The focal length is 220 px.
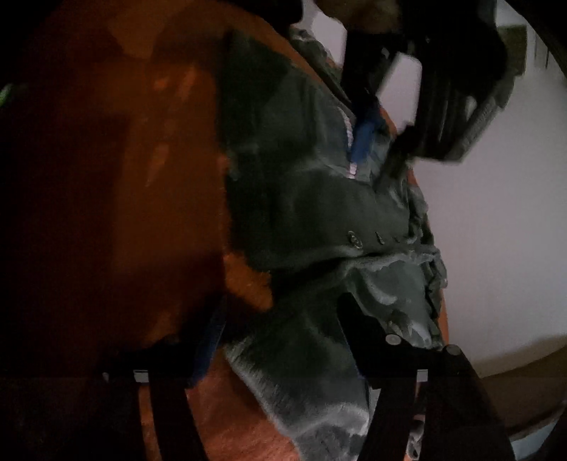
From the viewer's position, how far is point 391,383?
5.4cm

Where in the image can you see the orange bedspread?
(106,177)
